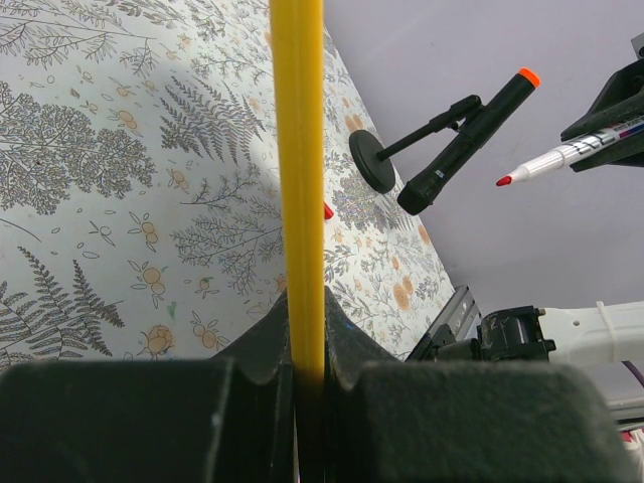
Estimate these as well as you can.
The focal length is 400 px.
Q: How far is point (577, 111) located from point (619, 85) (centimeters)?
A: ~51.4 centimeters
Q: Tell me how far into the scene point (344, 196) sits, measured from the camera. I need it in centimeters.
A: ~54.5 centimeters
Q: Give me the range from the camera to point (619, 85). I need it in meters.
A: ~0.218 meters
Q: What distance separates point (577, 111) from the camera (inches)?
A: ~25.2 inches
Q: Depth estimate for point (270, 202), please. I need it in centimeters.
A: ~40.8 centimeters
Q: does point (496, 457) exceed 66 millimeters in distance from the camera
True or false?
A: False
